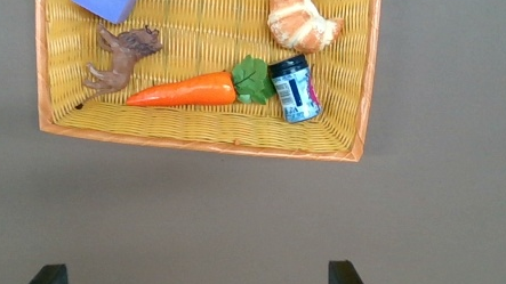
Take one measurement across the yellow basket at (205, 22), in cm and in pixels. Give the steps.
True size ≈ 39.7 cm
Edges: (35, 8), (377, 41)
Apparent size = √((377 - 35)² + (41 - 8)²) = 344 px
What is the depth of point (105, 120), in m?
0.549
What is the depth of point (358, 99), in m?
0.543
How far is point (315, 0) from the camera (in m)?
0.568
